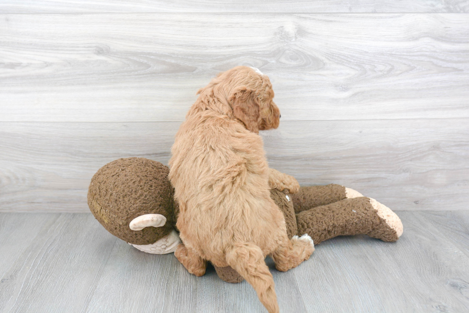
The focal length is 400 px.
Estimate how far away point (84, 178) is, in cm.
70.2
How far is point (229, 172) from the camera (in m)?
0.486
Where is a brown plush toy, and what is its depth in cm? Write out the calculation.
Pixel: (157, 210)
Edge pixels: (88, 200), (401, 224)
Apparent size = √((401 - 88)² + (224 - 200)²) = 314 px
Real size ≈ 45.0 cm
Distance = focal length × real size / apparent size = 400 × 45.0 / 314 = 57.3 cm
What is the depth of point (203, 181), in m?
0.491
